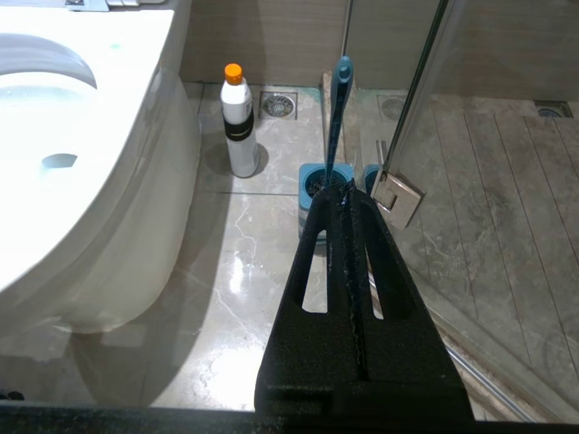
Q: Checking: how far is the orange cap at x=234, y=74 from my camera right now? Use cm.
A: 66.1 centimeters or so.
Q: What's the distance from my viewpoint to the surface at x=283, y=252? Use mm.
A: It's about 775 millimeters away.
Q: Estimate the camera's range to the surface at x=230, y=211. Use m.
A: Maybe 0.810 meters.
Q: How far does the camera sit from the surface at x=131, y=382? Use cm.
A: That's 65.5 centimeters.
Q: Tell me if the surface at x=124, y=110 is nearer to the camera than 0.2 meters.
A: no
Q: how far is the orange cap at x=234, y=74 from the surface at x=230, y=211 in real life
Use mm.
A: Straight line: 276 millimeters.
